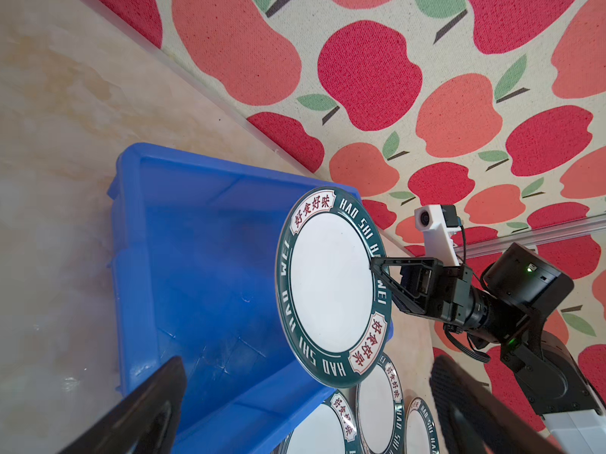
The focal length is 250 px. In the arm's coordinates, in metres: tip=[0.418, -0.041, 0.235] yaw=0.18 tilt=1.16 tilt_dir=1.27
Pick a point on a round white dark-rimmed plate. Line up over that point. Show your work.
Round white dark-rimmed plate: at (333, 303)
Where the gripper would land: (126, 369)
Gap right in the picture ≈ 0.135 m
Gap up in the picture ≈ 0.054 m
Picture right, in the arm's axes = (cos(yaw), sin(yaw)) = (cos(0.18), sin(0.18)) = (0.984, 0.179)
Picture up, in the arm's axes = (-sin(yaw), cos(yaw)) = (-0.179, 0.984)
Move = gap right * picture right + gap up * picture up = 0.135 * (0.984, 0.179) + 0.054 * (-0.179, 0.984) = (0.123, 0.077) m
New position = tip + move = (0.418, -0.041) + (0.123, 0.077) = (0.541, 0.036) m
Distance to move = sqrt(0.123^2 + 0.077^2) = 0.145 m
Already lined up (within 0.02 m)? 0.145 >= 0.02, so no
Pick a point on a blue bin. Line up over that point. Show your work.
Blue bin: at (200, 212)
Where the gripper would land: (126, 369)
Gap right in the picture ≈ 0.030 m
Gap up in the picture ≈ 0.159 m
Picture right, in the arm's axes = (cos(yaw), sin(yaw)) = (cos(0.18), sin(0.18)) = (0.984, 0.179)
Picture up, in the arm's axes = (-sin(yaw), cos(yaw)) = (-0.179, 0.984)
Move = gap right * picture right + gap up * picture up = 0.030 * (0.984, 0.179) + 0.159 * (-0.179, 0.984) = (0.001, 0.162) m
New position = tip + move = (0.418, -0.041) + (0.001, 0.162) = (0.419, 0.121) m
Distance to move = sqrt(0.001^2 + 0.162^2) = 0.162 m
Already lined up (within 0.02 m)? 0.162 >= 0.02, so no
